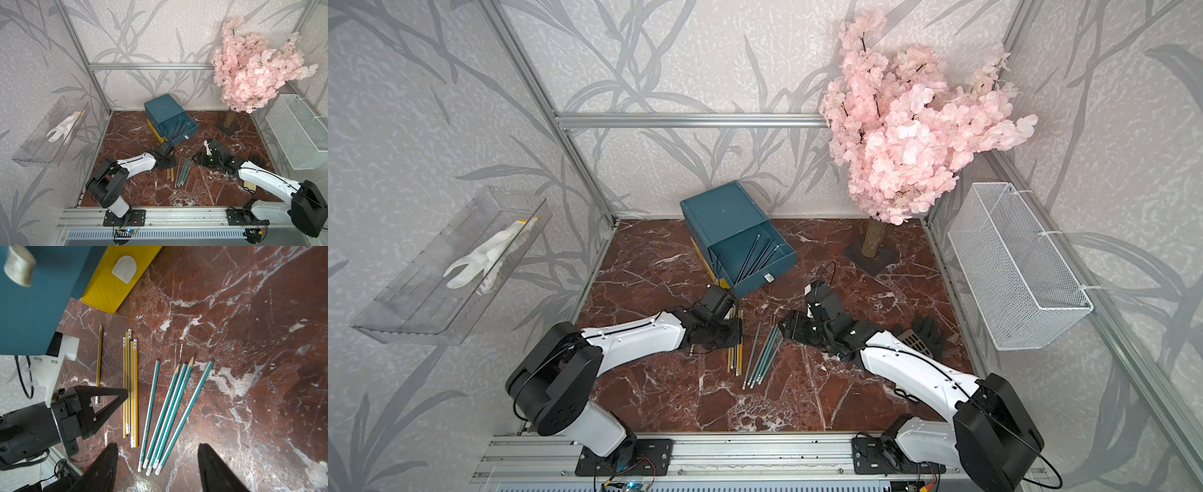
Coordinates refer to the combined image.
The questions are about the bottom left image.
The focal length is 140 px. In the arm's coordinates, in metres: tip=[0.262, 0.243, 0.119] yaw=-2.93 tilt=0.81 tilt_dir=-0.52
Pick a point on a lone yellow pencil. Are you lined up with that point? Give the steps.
Lone yellow pencil: pixel (98, 365)
Going straight down, the gripper lands at: (210, 413)
Error right in the image ~ -0.260 m
Error up in the image ~ 0.071 m
Image right, in the arm's axes = (cos(yaw), sin(yaw)) = (cos(-2.93), sin(-2.93)) = (-0.978, -0.210)
Image up, in the arm's axes = (-sin(yaw), cos(yaw)) = (0.210, -0.978)
Move = error right * image right + error up * image up = -0.260 * (-0.978, -0.210) + 0.071 * (0.210, -0.978) = (0.269, -0.015) m
New position = tip + move = (0.262, 0.243) + (0.269, -0.015) = (0.531, 0.228) m
Distance to move = sqrt(0.269**2 + (-0.015)**2) = 0.269 m
Lined up (within 0.02 m)? 0.269 >= 0.02, so no
